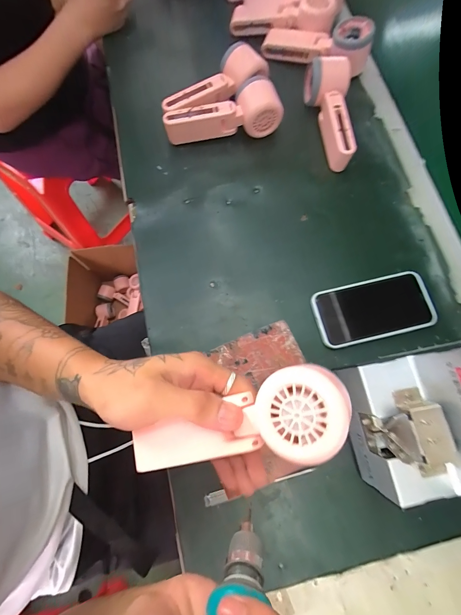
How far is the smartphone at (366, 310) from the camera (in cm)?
36.6
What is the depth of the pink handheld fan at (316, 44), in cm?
44.8
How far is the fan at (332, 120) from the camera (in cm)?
42.1
